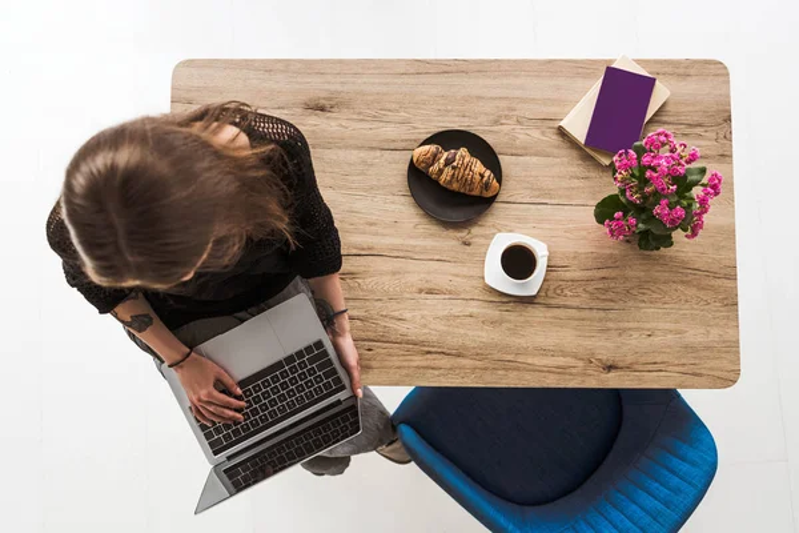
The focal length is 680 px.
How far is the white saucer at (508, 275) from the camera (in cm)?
136.4
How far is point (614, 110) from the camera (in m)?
1.42
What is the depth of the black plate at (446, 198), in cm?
140.9
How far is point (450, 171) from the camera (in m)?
1.38
